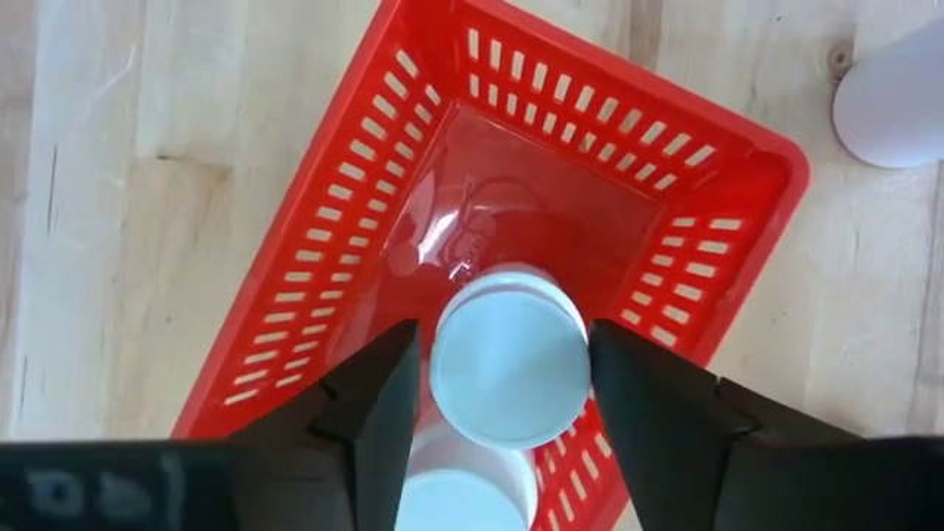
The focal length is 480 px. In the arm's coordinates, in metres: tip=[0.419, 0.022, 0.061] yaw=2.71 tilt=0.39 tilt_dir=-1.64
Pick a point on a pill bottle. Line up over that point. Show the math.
Pill bottle: at (509, 354)
Spot straight below the gripper: (517, 343)
Offset right in the picture ≈ 0.000 m
Offset up in the picture ≈ 0.000 m
Picture right, in the arm's axes = (cos(yaw), sin(yaw)) = (cos(2.71), sin(2.71)) = (-0.908, 0.418)
Picture up, in the arm's axes = (-sin(yaw), cos(yaw)) = (-0.418, -0.908)
Move = offset right × picture right + offset up × picture up = 0.000 × (-0.908, 0.418) + 0.000 × (-0.418, -0.908) = (0.000, 0.000) m
Goal = tip + move = (0.419, 0.022) + (0.000, 0.000) = (0.419, 0.022) m
Length of the move = √(0.000² + 0.000²) = 0.000 m
Lined up already (within 0.02 m)? 0.000 < 0.02, so yes
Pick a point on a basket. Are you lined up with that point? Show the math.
Basket: at (487, 164)
Spot straight below the gripper: (517, 343)
Offset right in the picture ≈ -0.014 m
Offset up in the picture ≈ 0.054 m
Picture right, in the arm's axes = (cos(yaw), sin(yaw)) = (cos(2.71), sin(2.71)) = (-0.908, 0.418)
Picture up, in the arm's axes = (-sin(yaw), cos(yaw)) = (-0.418, -0.908)
Move = offset right × picture right + offset up × picture up = -0.014 × (-0.908, 0.418) + 0.054 × (-0.418, -0.908) = (-0.010, -0.055) m
Goal = tip + move = (0.419, 0.022) + (-0.010, -0.055) = (0.409, -0.033) m
Length of the move = √((-0.010)² + (-0.055)²) = 0.056 m
Lined up (within 0.02 m)? 0.056 ≥ 0.02, so no
